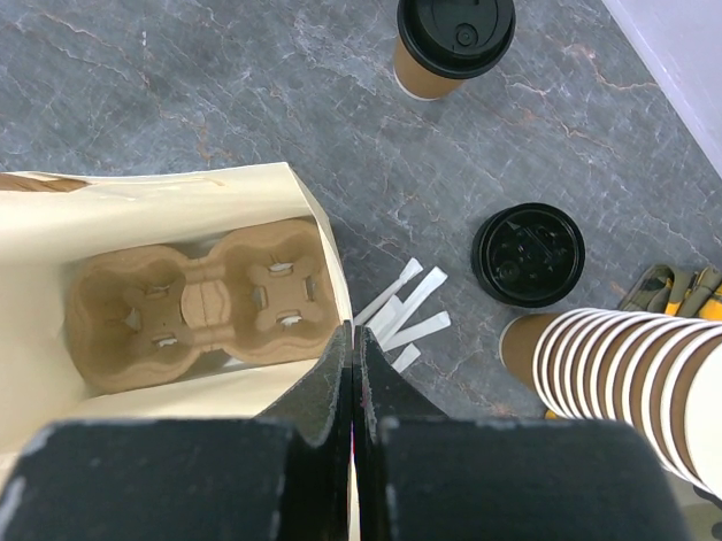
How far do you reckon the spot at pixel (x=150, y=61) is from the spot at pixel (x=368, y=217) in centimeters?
23.5 centimetres

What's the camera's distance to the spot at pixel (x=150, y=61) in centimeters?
39.0 centimetres

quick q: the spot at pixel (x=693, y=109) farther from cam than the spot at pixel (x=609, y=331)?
Yes

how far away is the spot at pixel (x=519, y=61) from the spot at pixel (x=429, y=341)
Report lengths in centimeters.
28.5 centimetres

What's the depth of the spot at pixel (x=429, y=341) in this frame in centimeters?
42.2 centimetres

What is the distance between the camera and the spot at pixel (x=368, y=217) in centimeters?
41.5 centimetres

